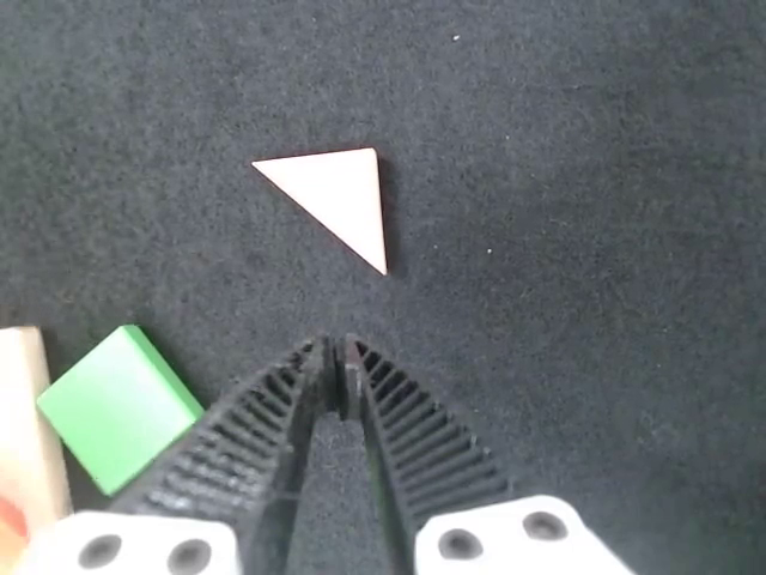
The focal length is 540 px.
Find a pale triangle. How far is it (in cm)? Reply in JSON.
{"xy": [336, 185], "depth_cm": 16.1}
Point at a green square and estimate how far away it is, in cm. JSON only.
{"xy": [121, 406], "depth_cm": 15.8}
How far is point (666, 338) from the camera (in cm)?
15.5
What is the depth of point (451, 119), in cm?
16.0
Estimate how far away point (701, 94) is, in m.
0.15
